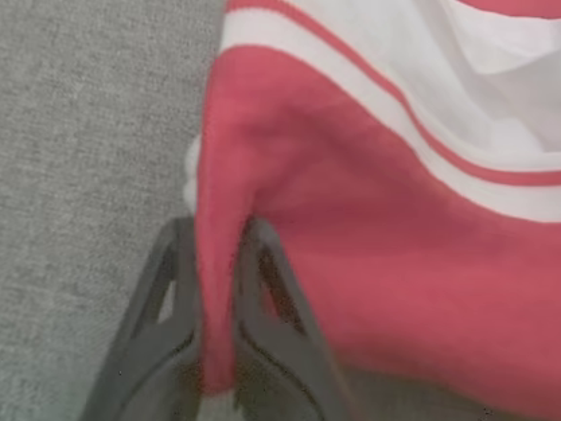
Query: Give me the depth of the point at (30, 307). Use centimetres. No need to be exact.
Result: 12
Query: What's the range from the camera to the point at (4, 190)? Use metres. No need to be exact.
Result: 0.13
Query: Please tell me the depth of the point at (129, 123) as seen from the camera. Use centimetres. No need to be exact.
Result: 16
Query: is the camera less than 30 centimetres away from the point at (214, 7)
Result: yep
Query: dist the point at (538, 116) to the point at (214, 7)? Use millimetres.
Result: 99
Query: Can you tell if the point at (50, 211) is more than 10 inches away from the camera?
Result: nope
